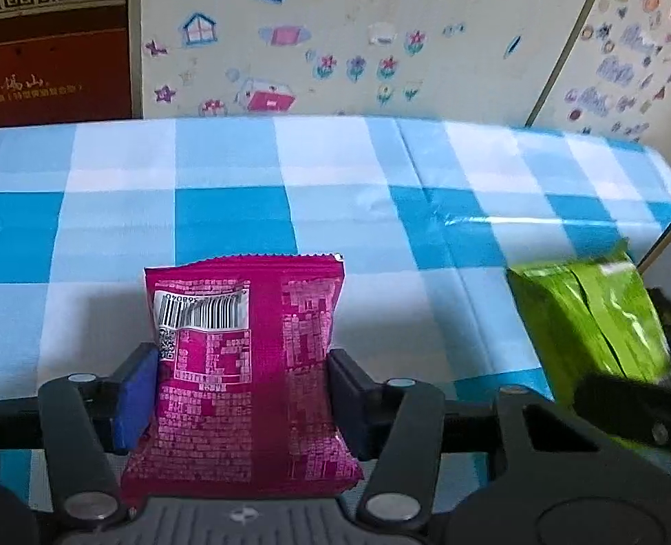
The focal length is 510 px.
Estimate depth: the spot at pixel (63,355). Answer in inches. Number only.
6.8
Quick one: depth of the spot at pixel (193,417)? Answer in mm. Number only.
135
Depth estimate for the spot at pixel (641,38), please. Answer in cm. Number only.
29.2
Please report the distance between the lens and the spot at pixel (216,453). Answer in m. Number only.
0.131
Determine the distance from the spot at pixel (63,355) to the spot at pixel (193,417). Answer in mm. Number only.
73
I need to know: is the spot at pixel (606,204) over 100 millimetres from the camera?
Yes.
